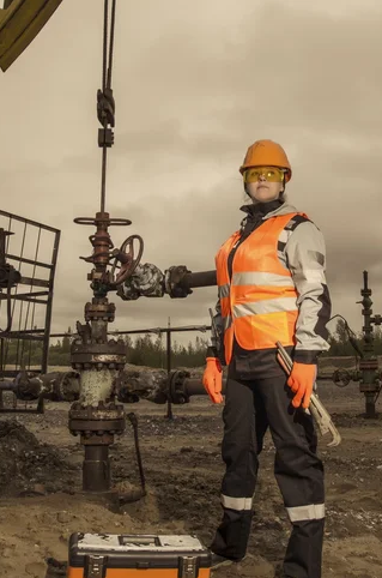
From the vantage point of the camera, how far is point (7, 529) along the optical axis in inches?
158

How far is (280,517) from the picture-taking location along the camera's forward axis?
545cm

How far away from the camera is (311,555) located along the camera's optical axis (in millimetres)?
3501

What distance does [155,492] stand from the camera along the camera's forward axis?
596 cm

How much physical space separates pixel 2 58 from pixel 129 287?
2370 mm

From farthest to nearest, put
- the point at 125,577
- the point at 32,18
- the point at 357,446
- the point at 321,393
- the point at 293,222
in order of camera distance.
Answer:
the point at 321,393 > the point at 357,446 > the point at 32,18 > the point at 293,222 > the point at 125,577

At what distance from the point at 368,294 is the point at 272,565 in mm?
9835

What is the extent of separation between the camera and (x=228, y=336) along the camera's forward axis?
3858 millimetres

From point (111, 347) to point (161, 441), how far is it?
565 cm

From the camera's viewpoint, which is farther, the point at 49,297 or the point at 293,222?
the point at 49,297

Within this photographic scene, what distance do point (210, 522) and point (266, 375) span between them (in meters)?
2.00

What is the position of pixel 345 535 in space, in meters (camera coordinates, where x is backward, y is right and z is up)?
(-4.90, 1.05, -1.67)

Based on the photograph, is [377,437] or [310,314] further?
[377,437]

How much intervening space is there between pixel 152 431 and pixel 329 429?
26.9ft

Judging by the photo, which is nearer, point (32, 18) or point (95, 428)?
point (95, 428)

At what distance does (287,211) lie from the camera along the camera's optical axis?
152 inches

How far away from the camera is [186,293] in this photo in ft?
16.8

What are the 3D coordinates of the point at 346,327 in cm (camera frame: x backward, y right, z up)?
(-1213, 264, -66)

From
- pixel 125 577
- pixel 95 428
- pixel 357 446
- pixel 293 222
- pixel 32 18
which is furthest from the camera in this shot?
pixel 357 446

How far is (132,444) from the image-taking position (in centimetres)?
978

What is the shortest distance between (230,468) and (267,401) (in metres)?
0.47

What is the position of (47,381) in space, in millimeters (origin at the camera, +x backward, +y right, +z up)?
(-5086, -1010, -652)

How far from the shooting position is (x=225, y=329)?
390 cm
